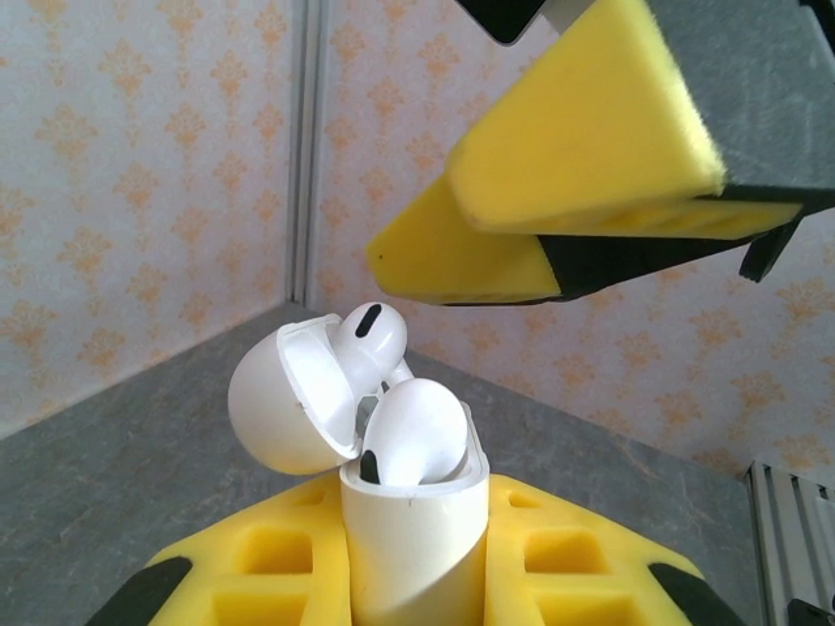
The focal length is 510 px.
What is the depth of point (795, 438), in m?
0.62
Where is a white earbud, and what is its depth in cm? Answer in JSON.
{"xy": [415, 433], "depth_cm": 7.0}
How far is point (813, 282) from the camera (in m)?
0.56
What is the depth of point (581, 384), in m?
0.72
